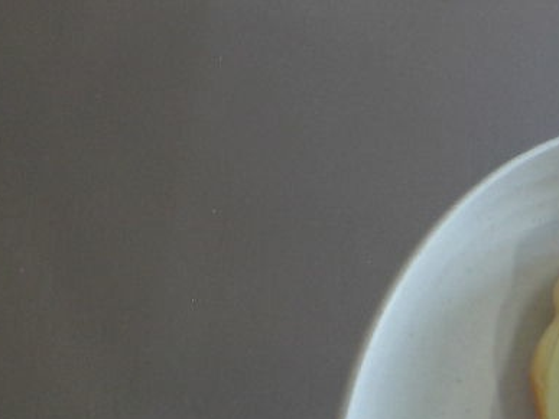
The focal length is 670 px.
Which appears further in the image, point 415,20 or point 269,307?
point 415,20

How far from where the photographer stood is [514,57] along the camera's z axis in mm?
383

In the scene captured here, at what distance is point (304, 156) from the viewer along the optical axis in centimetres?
34.0

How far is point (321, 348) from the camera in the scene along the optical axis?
337 mm

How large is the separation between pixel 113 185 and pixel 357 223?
12.4 centimetres

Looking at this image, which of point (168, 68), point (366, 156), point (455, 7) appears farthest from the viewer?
point (455, 7)

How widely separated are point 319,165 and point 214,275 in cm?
7.7

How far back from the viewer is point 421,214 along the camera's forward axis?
358 millimetres

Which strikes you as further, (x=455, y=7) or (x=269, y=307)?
(x=455, y=7)

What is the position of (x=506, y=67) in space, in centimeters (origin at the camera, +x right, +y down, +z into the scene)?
(13.0, -8.2, 38.1)

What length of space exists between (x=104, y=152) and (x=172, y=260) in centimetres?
6.0

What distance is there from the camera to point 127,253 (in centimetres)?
31.2

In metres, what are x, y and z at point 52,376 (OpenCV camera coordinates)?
(-0.099, 0.073, 0.299)

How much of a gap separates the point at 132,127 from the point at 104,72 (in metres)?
0.03

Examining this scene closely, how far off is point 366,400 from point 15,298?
0.599 ft

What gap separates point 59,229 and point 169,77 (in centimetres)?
8.8

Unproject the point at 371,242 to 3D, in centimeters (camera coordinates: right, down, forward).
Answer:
(4.8, 1.7, 34.9)

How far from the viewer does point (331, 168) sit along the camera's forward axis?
0.34 m

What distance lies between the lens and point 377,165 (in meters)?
0.35

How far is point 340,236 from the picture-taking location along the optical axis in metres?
0.34

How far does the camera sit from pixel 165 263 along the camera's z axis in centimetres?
31.6

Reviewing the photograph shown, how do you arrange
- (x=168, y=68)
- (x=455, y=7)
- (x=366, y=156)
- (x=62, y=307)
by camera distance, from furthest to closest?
(x=455, y=7) > (x=366, y=156) > (x=168, y=68) > (x=62, y=307)

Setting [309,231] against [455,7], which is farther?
[455,7]
